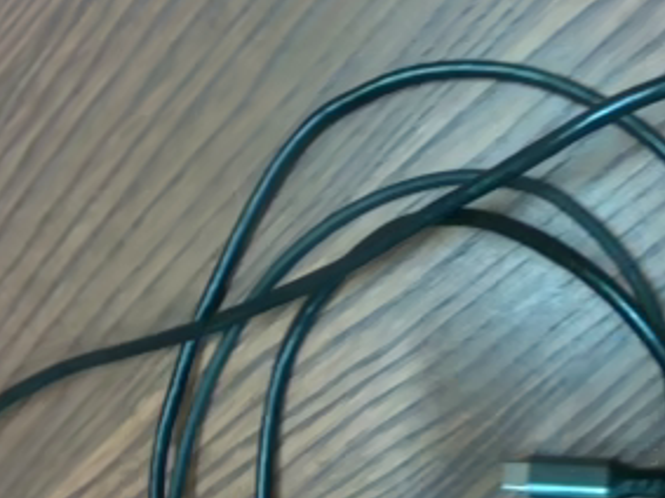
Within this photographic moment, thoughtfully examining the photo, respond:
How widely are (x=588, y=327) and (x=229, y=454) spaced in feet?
0.375

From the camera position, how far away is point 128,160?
9.95 inches

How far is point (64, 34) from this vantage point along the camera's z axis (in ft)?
0.871

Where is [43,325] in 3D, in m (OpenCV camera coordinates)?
(-0.096, 0.026, 0.265)

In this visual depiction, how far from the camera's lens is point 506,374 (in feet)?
0.653

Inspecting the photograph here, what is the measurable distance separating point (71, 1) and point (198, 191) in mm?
80

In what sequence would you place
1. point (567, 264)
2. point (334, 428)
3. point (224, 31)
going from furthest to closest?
point (224, 31), point (334, 428), point (567, 264)

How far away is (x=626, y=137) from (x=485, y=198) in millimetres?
39

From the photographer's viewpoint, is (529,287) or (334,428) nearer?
(529,287)

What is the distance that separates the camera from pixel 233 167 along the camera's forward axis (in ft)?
0.776

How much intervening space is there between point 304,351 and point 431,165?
0.065 m

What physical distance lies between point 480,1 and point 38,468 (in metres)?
0.205

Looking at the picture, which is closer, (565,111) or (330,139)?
(565,111)

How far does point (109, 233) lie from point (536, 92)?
141 millimetres

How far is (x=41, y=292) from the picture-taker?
266mm

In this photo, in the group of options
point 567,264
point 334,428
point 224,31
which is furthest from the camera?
point 224,31

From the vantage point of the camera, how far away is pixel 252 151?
23.4cm

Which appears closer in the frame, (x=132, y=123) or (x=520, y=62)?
(x=520, y=62)

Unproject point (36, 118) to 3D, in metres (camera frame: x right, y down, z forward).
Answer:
(-0.097, -0.043, 0.269)

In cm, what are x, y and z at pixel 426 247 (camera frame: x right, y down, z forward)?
(2.6, 0.0, 21.0)

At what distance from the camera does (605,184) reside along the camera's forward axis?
191 mm

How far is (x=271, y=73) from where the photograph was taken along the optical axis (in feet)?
0.764

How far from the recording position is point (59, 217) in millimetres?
264
